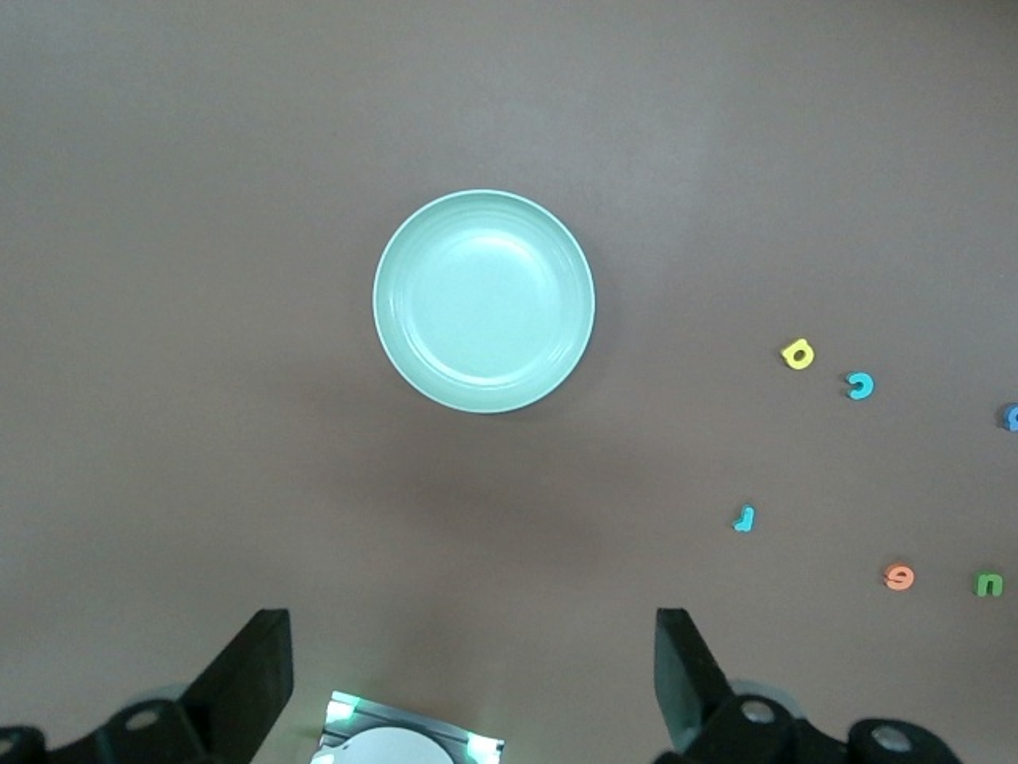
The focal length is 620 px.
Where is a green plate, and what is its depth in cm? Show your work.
Pixel: (482, 279)
Edges: (484, 190), (484, 413)
Apparent size = 413 - 190 = 223 px
Physical size ≈ 19.7 cm
Depth = focal length * physical size / apparent size = 620 * 19.7 / 223 = 54.8 cm
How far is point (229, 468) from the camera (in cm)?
61.9
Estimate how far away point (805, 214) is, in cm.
54.6
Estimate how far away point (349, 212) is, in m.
0.562
